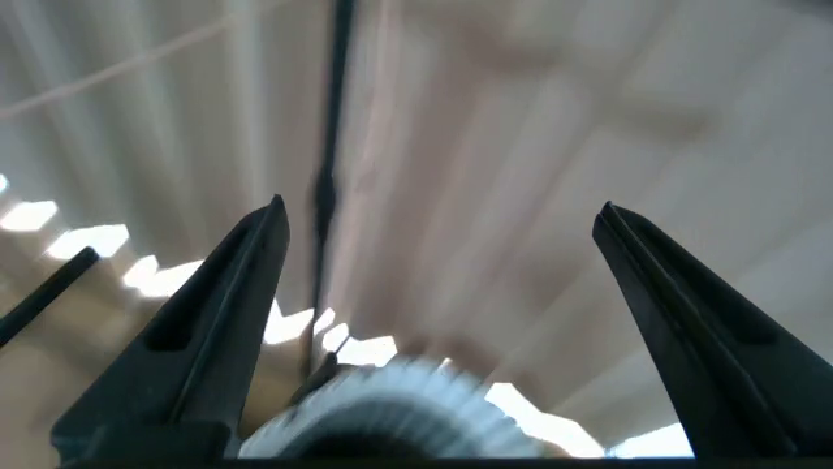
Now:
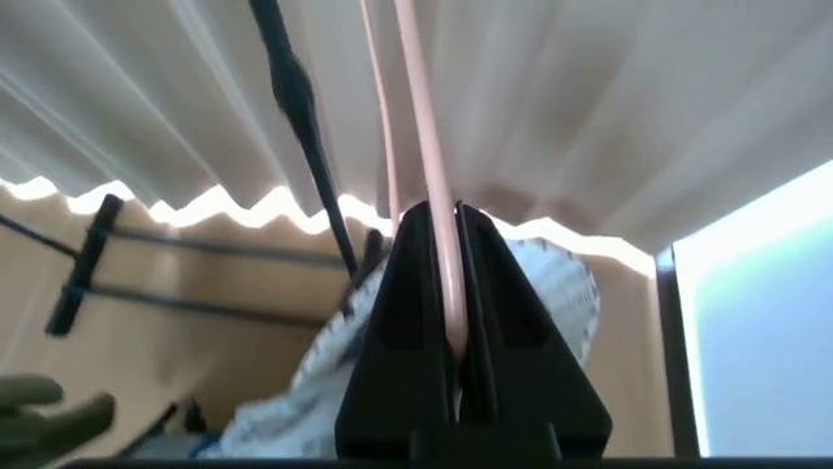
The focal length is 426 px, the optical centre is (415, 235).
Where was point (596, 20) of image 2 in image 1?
[576, 217]
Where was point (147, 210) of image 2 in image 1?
[123, 268]
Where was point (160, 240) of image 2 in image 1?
[119, 305]
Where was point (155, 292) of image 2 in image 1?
[92, 356]
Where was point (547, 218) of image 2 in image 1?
[510, 384]
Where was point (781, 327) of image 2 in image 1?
out of view
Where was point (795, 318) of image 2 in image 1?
out of view
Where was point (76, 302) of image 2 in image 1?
[1, 344]
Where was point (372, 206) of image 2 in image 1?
[345, 326]
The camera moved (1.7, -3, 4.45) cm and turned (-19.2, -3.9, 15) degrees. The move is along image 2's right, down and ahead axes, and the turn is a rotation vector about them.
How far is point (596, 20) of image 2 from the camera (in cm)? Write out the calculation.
Match in image 1: (576, 217)
Lens distortion: small
Without the rotation = (576, 217) rotated by (19.2, 3.9, -15) degrees = (595, 12)
Parallax in y = 12 - 20 = -8 px, too small to triangulate
Depth by eye ≈ 54.5 cm
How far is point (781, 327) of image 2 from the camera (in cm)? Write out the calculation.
Match in image 1: out of view, so can't triangulate
Depth by eye ≈ 77.4 cm
